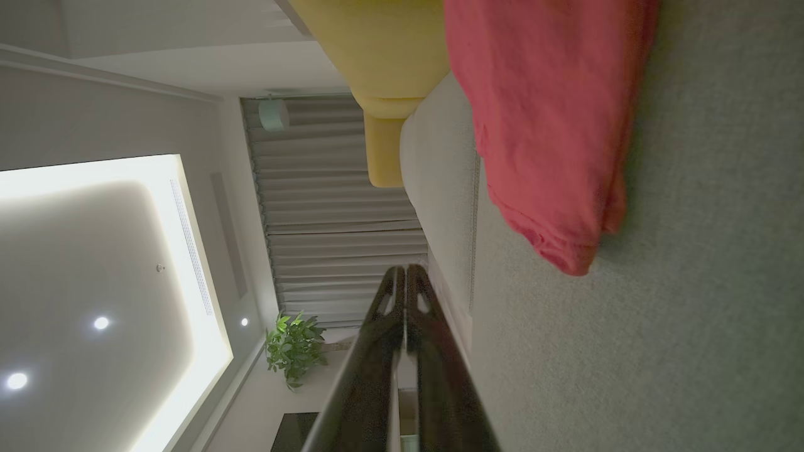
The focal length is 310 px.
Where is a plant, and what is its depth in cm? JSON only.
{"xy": [294, 341], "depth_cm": 343.0}
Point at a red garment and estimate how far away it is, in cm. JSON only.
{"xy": [548, 55], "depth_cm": 15.0}
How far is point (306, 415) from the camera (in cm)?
293.9
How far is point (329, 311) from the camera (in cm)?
424.6
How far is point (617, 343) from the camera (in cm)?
15.4
